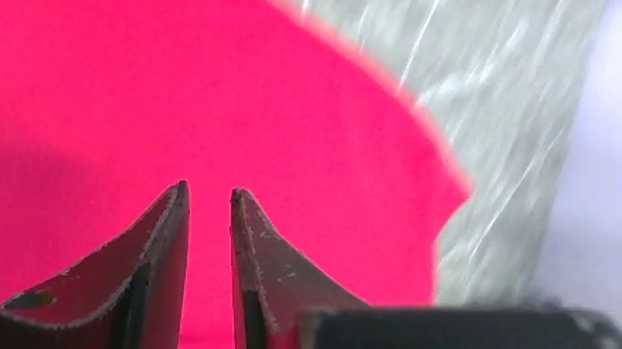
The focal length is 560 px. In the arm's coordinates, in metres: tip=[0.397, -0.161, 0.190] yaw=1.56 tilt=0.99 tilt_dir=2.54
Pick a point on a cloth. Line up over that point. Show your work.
Cloth: pixel (23, 39)
Spot straight below the gripper: (8, 140)
Error right in the image: about 0.009 m
Error up in the image: about 0.050 m
Image right, in the arm's axes = (cos(yaw), sin(yaw)) = (cos(1.56), sin(1.56)) = (0.011, 1.000)
Image up, in the arm's axes = (-sin(yaw), cos(yaw)) = (-1.000, 0.011)
Move = error right * image right + error up * image up = 0.009 * (0.011, 1.000) + 0.050 * (-1.000, 0.011) = (-0.050, 0.010) m
Target = tip + move = (0.397, -0.161) + (-0.050, 0.010) = (0.347, -0.151) m
Length of the move = sqrt((-0.050)^2 + 0.010^2) = 0.051 m
Lined up before moving (within 0.02 m)? 0.051 >= 0.02, so no
